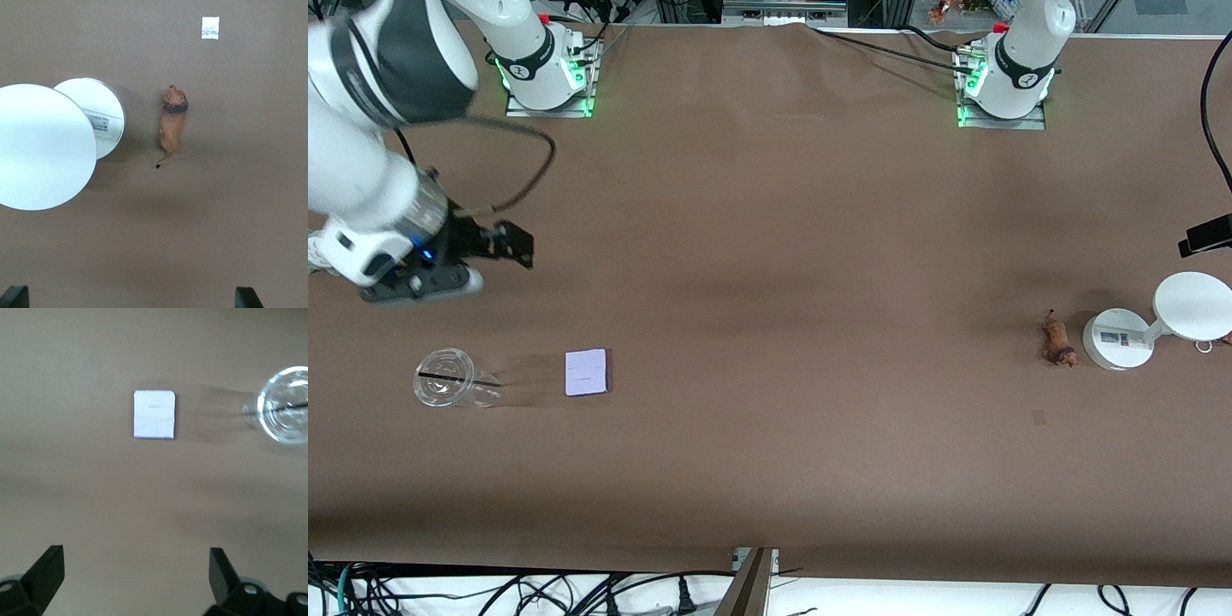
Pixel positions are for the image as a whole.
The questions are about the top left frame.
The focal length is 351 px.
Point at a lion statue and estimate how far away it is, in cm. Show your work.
Pixel: (172, 126)
Endpoints: (160, 125), (182, 129)
Size in pixels = sqrt((182 - 160)**2 + (129 - 125)**2) = 22 px
Physical size ~ 3.1 cm
Distance from the camera = focal length * physical size / size in pixels = 351 * 3.1 / 22 = 49.5 cm
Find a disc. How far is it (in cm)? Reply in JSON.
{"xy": [28, 146], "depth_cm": 30.8}
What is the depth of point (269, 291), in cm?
60.1
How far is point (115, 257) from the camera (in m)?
0.580
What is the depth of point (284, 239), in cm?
57.6
